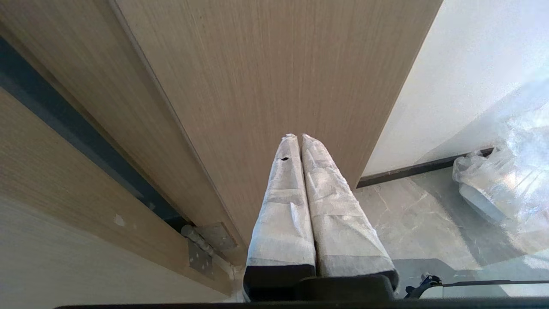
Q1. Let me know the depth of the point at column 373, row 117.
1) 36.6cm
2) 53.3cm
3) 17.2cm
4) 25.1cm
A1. 4)

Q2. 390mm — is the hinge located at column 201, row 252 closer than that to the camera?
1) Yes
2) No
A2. 2)

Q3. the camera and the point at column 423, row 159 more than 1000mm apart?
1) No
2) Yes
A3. 1)

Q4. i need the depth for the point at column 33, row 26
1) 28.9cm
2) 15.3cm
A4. 2)

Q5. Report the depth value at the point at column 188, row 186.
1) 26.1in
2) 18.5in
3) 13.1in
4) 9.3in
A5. 3)

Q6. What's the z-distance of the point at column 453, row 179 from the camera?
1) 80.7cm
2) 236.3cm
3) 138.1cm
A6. 1)

